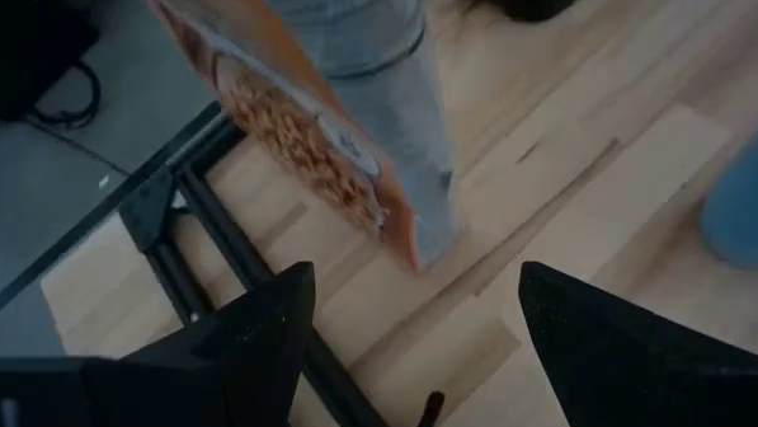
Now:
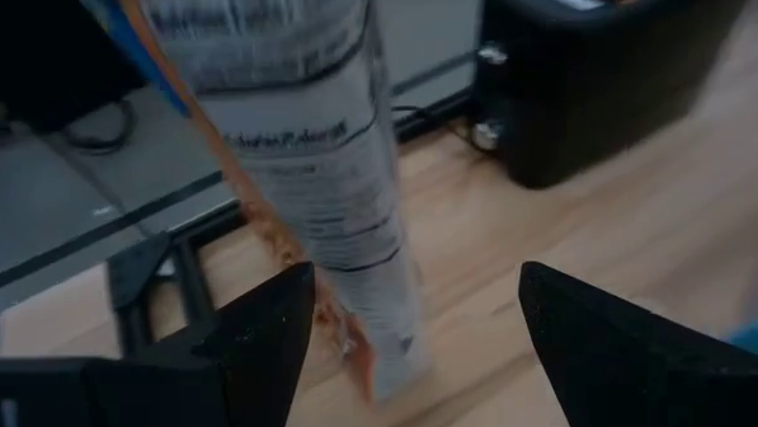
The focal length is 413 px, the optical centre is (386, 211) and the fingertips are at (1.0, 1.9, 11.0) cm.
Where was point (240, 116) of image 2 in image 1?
out of view
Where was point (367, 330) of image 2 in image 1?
[400, 193]
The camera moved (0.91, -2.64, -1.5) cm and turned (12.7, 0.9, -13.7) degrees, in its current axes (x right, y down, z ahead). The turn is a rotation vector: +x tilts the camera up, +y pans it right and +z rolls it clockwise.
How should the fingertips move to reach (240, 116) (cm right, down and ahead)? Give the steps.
Same point in image 1: out of view, so can't triangulate
Depth by eye: about 9.6 cm
Right of the camera = (x - centre x) * depth / focal length = (240 - 386) * 9.6 / 413 = -3.4 cm
Down from the camera = (y - centre y) * depth / focal length = (116 - 211) * 9.6 / 413 = -2.2 cm
Offset = (right, down, depth) - fingertips = (-3.4, -2.2, 9.6) - (1.0, 1.9, 11.0) = (-4.4, -4.1, -1.4) cm
Between the fingers? no
